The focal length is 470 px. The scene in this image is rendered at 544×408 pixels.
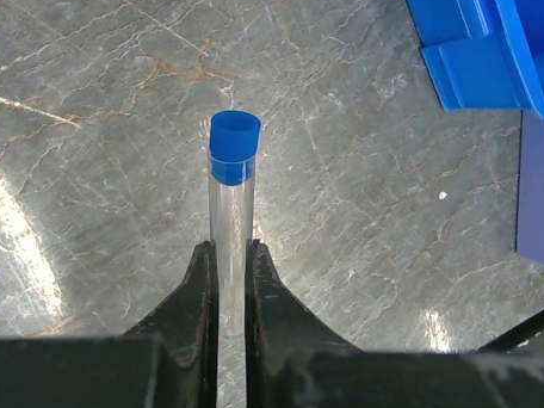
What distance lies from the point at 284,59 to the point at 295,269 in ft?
0.478

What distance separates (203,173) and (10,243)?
0.122m

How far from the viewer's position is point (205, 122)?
0.294 m

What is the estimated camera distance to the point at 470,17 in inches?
11.03

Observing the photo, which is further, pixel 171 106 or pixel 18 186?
pixel 171 106

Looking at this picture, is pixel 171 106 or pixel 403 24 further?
pixel 403 24

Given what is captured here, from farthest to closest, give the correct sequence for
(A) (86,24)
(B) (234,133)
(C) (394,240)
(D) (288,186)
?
(C) (394,240)
(D) (288,186)
(A) (86,24)
(B) (234,133)

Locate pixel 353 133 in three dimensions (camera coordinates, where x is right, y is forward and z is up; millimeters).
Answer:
(58, 337, 51)

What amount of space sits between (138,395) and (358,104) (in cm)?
32.2

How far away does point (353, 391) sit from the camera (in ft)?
0.106

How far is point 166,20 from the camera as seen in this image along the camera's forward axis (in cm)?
27.3

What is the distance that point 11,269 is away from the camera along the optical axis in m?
0.264

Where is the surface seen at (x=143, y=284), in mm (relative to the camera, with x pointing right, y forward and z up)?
(-83, 297, -52)

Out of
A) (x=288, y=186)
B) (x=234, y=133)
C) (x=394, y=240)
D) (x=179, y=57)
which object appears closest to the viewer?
(x=234, y=133)

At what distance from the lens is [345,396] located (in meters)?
0.032

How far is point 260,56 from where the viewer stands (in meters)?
0.301

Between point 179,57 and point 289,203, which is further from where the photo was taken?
point 289,203

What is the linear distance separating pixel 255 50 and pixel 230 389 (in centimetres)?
24.3

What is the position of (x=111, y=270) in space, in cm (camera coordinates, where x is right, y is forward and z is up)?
(-10.0, 28.7, -4.1)

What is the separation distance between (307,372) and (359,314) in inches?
13.76

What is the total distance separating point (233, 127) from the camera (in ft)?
0.378

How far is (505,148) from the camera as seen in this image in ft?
1.300

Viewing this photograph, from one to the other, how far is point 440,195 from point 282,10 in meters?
0.190
